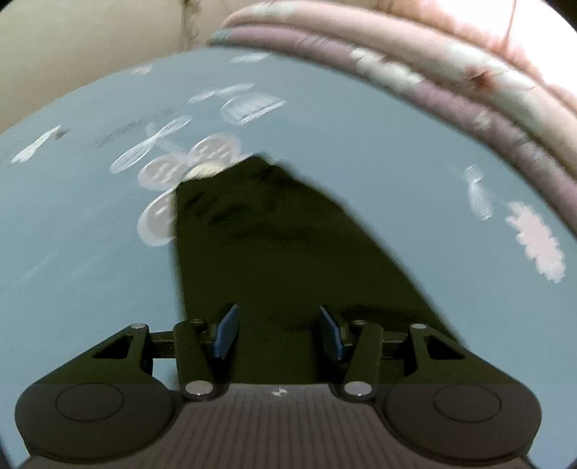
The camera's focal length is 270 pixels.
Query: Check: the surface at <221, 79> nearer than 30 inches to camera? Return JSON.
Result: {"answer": true}
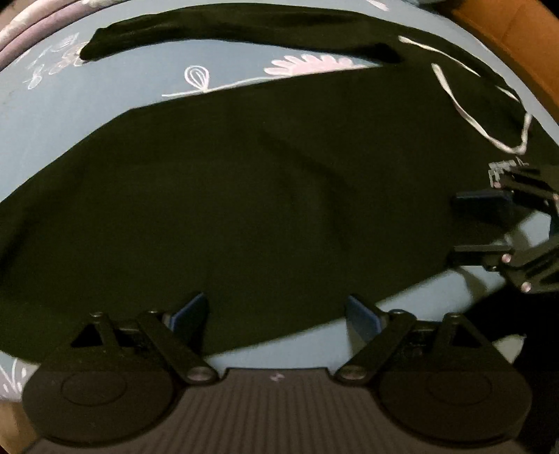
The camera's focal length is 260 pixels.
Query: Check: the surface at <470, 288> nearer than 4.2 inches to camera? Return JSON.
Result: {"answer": false}
